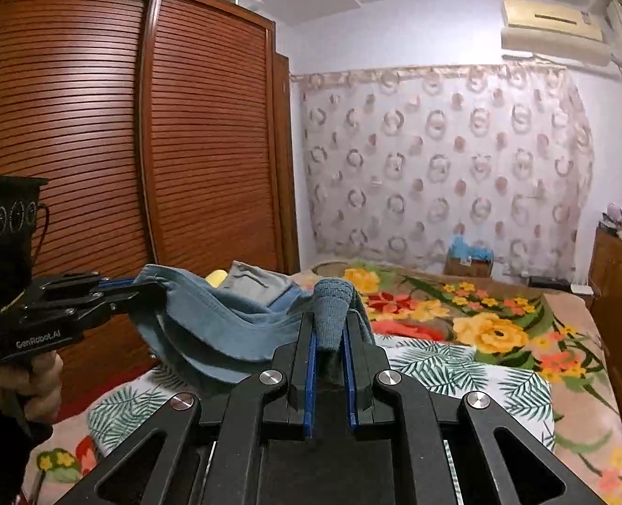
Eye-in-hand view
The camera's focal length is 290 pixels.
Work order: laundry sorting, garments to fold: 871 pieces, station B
The slatted wardrobe at pixel [96, 140] is how far from the camera? Use cm.

69.6

distance camera the spot at [230, 123]
Use cm.

115.5

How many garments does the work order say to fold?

871 pieces

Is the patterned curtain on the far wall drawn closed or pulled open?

Drawn closed

Check which of the spot at [402, 63] and the spot at [172, 197] is farther from the camera.

spot at [402, 63]

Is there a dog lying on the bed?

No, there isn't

How much farther away does the flowered blanket at pixel [471, 318] sit than the spot at [84, 177]? Use cm.

32.9

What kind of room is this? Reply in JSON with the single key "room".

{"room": "bedroom"}

